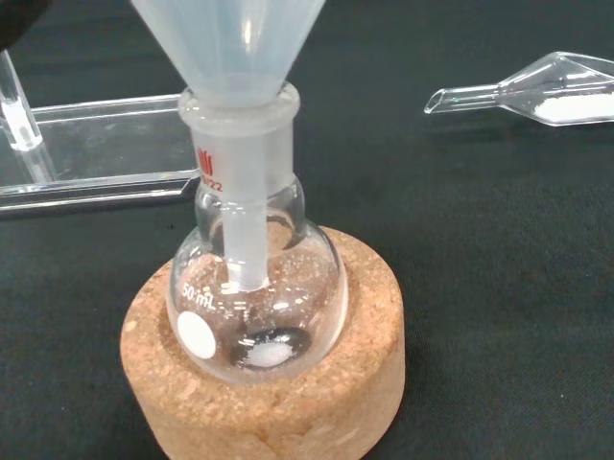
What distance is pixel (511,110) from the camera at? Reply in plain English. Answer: Approximately 29.1 centimetres.
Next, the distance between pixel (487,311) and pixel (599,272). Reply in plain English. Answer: 4.4 centimetres
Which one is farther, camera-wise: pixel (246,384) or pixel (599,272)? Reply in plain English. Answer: Farther: pixel (599,272)
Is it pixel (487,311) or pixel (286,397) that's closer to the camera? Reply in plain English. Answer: Pixel (286,397).
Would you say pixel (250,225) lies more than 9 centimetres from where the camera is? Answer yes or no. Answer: yes
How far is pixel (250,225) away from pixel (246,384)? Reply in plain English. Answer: About 3.9 centimetres.
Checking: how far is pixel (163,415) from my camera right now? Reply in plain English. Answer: Estimated at 14.2 centimetres.
